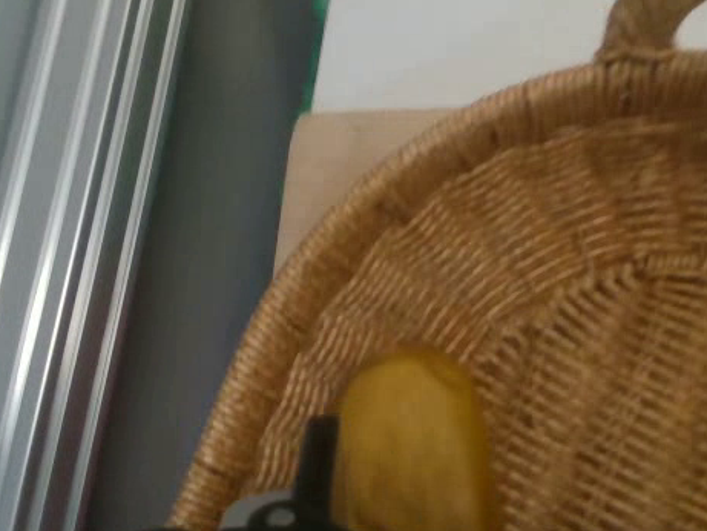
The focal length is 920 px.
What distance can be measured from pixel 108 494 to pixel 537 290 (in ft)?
1.060

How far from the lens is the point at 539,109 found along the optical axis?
274 millimetres

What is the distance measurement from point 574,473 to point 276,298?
114mm

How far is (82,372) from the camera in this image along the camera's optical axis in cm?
50.5

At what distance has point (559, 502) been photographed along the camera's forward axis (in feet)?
0.997

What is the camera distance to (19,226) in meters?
0.506

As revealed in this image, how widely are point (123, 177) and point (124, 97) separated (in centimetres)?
4.3

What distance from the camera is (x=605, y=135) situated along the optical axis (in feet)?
0.952

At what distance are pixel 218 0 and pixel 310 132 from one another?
0.233 meters

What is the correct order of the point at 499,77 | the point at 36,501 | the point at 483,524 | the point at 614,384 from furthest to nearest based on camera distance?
the point at 36,501 → the point at 499,77 → the point at 614,384 → the point at 483,524

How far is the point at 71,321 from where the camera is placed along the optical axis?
0.500 m

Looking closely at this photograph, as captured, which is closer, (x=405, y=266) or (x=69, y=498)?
(x=405, y=266)

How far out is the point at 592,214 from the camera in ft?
1.038

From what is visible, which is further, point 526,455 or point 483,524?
point 526,455

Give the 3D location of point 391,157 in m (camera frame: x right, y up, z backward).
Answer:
(0.012, 0.033, -0.282)

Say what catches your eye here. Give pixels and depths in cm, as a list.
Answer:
- fruit (420,461): 27.0 cm

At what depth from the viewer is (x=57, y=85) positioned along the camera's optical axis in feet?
1.690

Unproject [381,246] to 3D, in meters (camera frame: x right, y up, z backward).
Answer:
(0.009, 0.006, -0.301)
